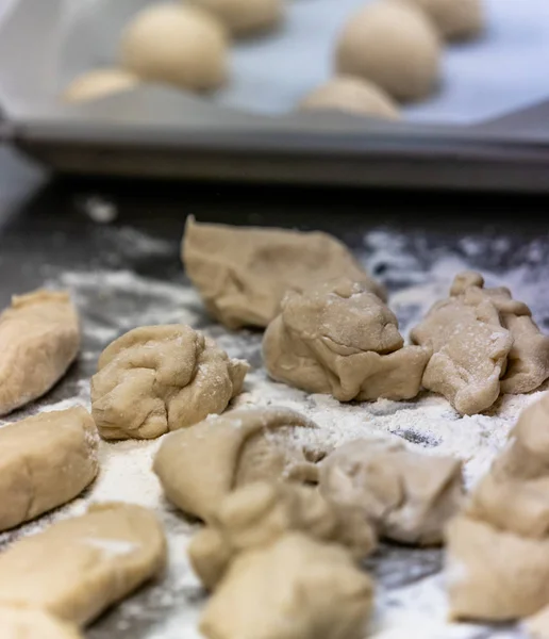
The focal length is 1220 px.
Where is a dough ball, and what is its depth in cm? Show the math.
Pixel: (351, 98)
Edge pixels: (305, 96), (396, 105)
Size in pixels = sqrt((396 - 305)^2 + (105 - 96)^2) = 91 px
True size: about 5.4 cm
Depth = focal length * true size / size in pixels = 1220 * 5.4 / 91 = 72.4 cm
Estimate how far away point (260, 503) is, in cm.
43.8
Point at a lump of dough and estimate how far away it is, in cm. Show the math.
Pixel: (261, 268)
Edge pixels: (186, 268), (361, 266)
Size in pixels = sqrt((361 - 186)^2 + (268 - 266)^2) = 175 px
True size: about 8.6 cm
Depth = focal length * true size / size in pixels = 1220 * 8.6 / 175 = 60.0 cm
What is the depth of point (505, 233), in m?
0.672
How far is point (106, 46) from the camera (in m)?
0.840
